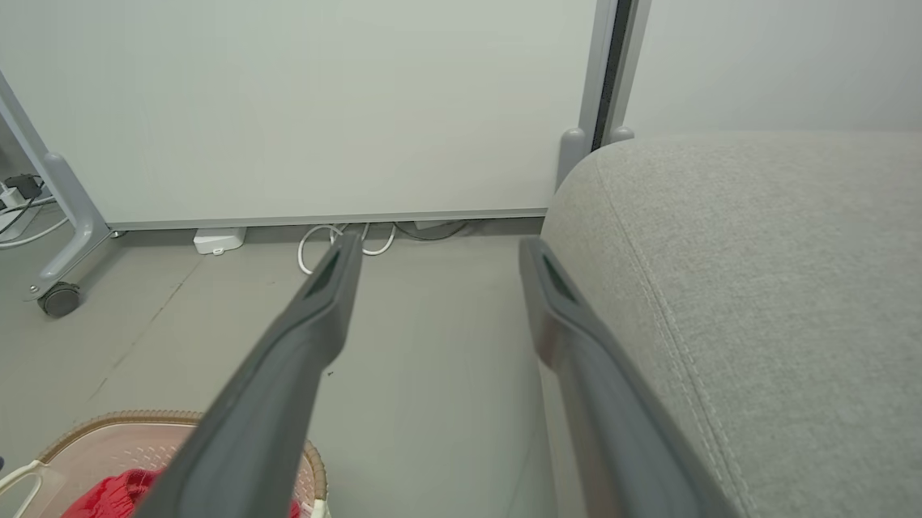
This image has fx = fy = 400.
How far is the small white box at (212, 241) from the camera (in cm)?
80.0
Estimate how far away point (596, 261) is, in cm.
30.0
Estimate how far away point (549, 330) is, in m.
0.080
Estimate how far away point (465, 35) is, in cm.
57.3
